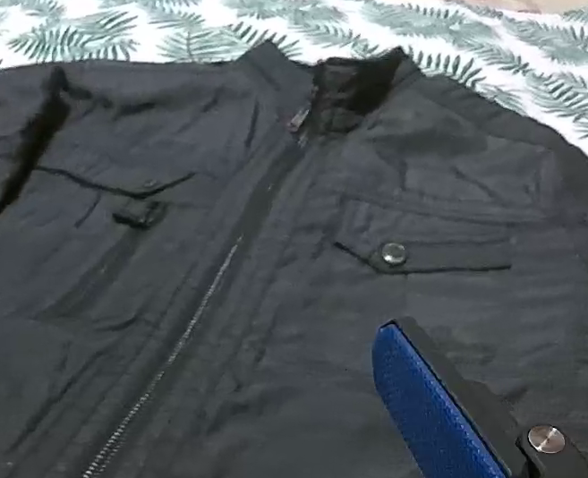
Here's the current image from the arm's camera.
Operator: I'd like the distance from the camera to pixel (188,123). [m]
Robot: 0.425 m
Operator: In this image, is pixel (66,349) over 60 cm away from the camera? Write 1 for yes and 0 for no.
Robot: 0
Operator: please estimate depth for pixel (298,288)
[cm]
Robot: 29.7 cm
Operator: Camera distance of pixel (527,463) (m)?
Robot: 0.078 m
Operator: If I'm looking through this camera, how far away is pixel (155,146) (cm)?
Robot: 40.1 cm
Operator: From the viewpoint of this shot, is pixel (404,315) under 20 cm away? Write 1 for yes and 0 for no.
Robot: 0
